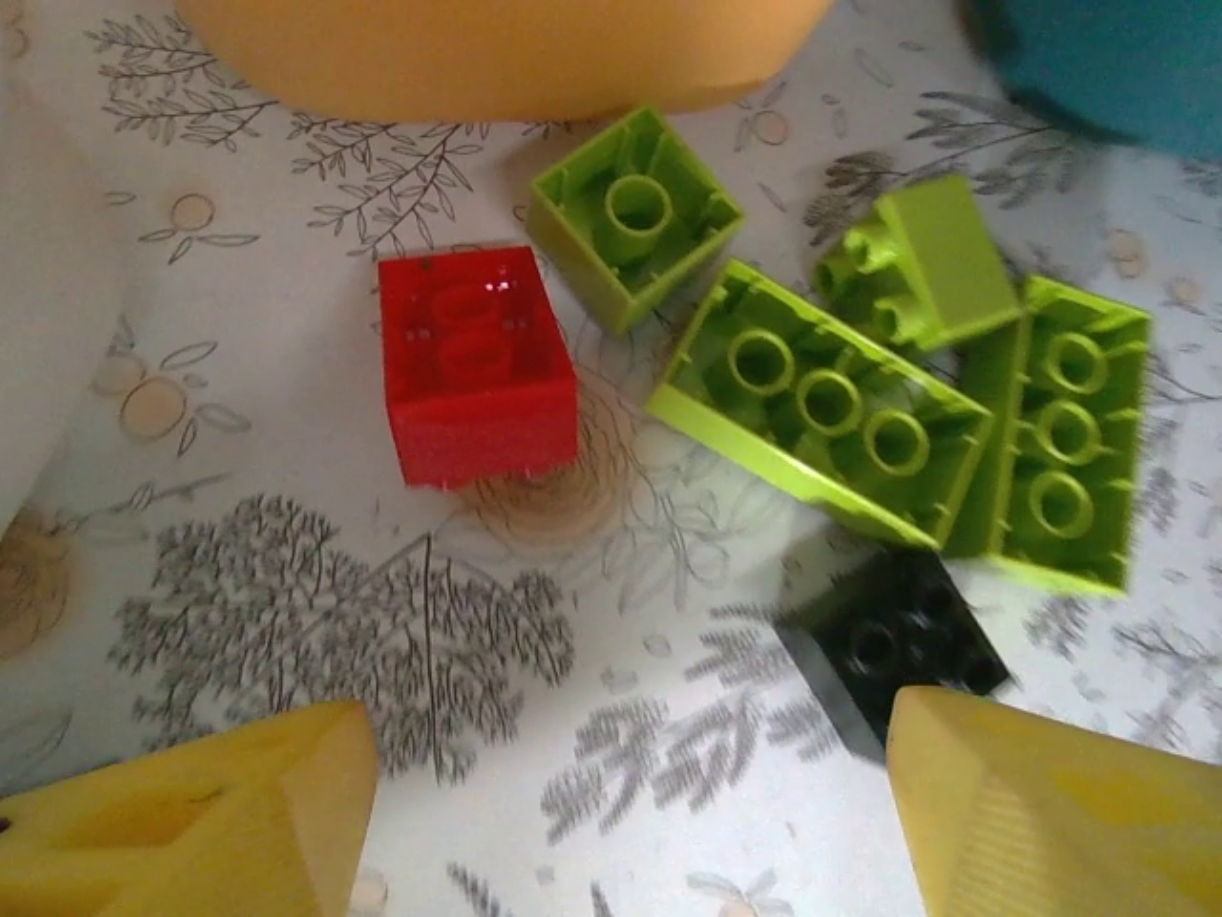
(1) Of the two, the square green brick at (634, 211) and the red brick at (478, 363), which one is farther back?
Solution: The square green brick.
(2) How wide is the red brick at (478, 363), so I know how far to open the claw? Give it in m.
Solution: 0.031 m.
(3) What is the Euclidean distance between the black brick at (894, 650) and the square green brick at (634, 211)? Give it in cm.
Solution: 10.1 cm.
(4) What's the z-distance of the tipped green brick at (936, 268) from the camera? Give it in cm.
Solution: 14.6 cm.
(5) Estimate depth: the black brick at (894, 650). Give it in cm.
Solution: 14.0 cm.
